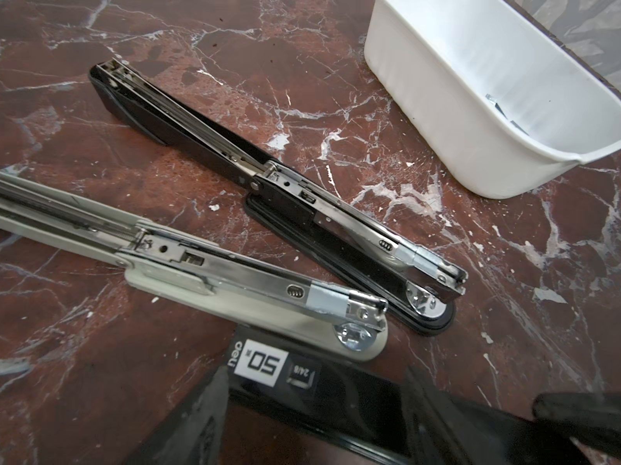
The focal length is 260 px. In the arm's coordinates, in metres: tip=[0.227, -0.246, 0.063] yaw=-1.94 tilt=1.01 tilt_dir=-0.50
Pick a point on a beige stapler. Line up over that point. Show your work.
Beige stapler: at (224, 282)
Spot straight below the gripper: (304, 383)
Error right in the picture ≈ -0.038 m
Error up in the picture ≈ 0.043 m
Picture right, in the arm's axes = (cos(yaw), sin(yaw)) = (cos(-1.94), sin(-1.94)) = (-0.361, -0.933)
Picture up, in the arm's axes = (-sin(yaw), cos(yaw)) = (0.933, -0.361)
Move = error right × picture right + error up × picture up = -0.038 × (-0.361, -0.933) + 0.043 × (0.933, -0.361) = (0.054, 0.020) m
New position = tip + move = (0.227, -0.246) + (0.054, 0.020) = (0.281, -0.226) m
Length of the move = √(0.054² + 0.020²) = 0.058 m
Lined up before the move (within 0.02 m)? 0.058 ≥ 0.02, so no
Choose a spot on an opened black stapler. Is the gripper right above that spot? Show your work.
Opened black stapler: at (345, 225)
Spot straight below the gripper: (304, 383)
Error right in the picture ≈ 0.027 m
Error up in the picture ≈ 0.079 m
Picture right, in the arm's axes = (cos(yaw), sin(yaw)) = (cos(-1.94), sin(-1.94)) = (-0.361, -0.933)
Picture up, in the arm's axes = (-sin(yaw), cos(yaw)) = (0.933, -0.361)
Move = error right × picture right + error up × picture up = 0.027 × (-0.361, -0.933) + 0.079 × (0.933, -0.361) = (0.064, -0.054) m
New position = tip + move = (0.227, -0.246) + (0.064, -0.054) = (0.291, -0.300) m
Length of the move = √(0.064² + (-0.054)²) = 0.084 m
Lined up (within 0.02 m)? 0.084 ≥ 0.02, so no
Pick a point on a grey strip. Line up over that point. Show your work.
Grey strip: at (327, 301)
Spot straight below the gripper: (304, 383)
Error right in the picture ≈ 0.014 m
Error up in the picture ≈ 0.035 m
Picture right, in the arm's axes = (cos(yaw), sin(yaw)) = (cos(-1.94), sin(-1.94)) = (-0.361, -0.933)
Picture up, in the arm's axes = (-sin(yaw), cos(yaw)) = (0.933, -0.361)
Move = error right × picture right + error up × picture up = 0.014 × (-0.361, -0.933) + 0.035 × (0.933, -0.361) = (0.028, -0.026) m
New position = tip + move = (0.227, -0.246) + (0.028, -0.026) = (0.255, -0.272) m
Length of the move = √(0.028² + (-0.026)²) = 0.038 m
Lined up before the move (within 0.02 m)? 0.038 ≥ 0.02, so no
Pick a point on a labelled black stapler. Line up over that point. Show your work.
Labelled black stapler: at (261, 360)
Spot straight below the gripper: (304, 383)
Error right in the picture ≈ -0.018 m
Error up in the picture ≈ 0.008 m
Picture right, in the arm's axes = (cos(yaw), sin(yaw)) = (cos(-1.94), sin(-1.94)) = (-0.361, -0.933)
Picture up, in the arm's axes = (-sin(yaw), cos(yaw)) = (0.933, -0.361)
Move = error right × picture right + error up × picture up = -0.018 × (-0.361, -0.933) + 0.008 × (0.933, -0.361) = (0.014, 0.014) m
New position = tip + move = (0.227, -0.246) + (0.014, 0.014) = (0.241, -0.232) m
Length of the move = √(0.014² + 0.014²) = 0.01980 m
Lined up before the move (within 0.02 m)? 0.01980 < 0.02, so yes
